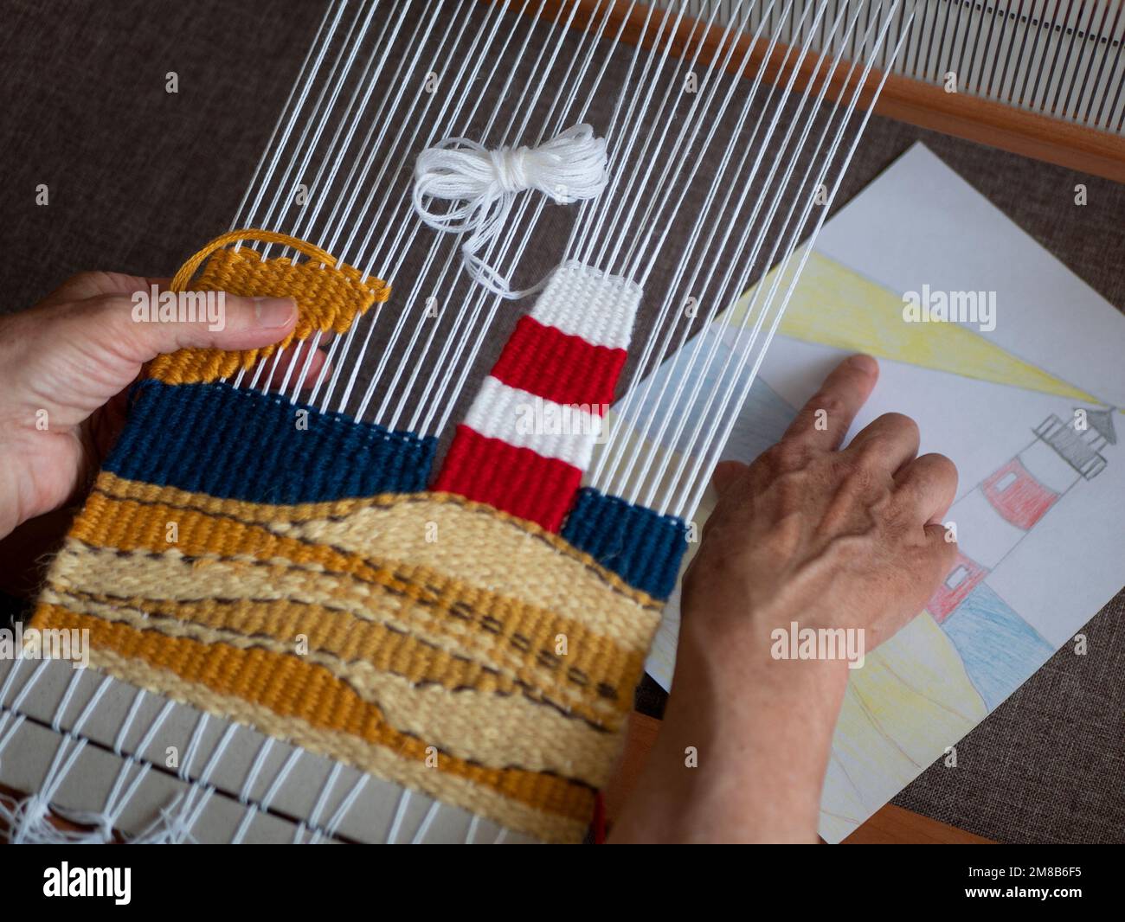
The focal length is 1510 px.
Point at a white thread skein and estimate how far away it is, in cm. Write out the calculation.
Location: (499, 188)
Opposite edges: (421, 217), (603, 152)
Size in the image = sqrt((603 - 421)**2 + (217 - 152)**2) = 193 px
Physical size ~ 8.5 cm
Depth = focal length * physical size / size in the image = 1510 * 8.5 / 193 = 66.5 cm
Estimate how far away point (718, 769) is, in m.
0.57
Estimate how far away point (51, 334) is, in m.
0.66
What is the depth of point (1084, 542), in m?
0.75
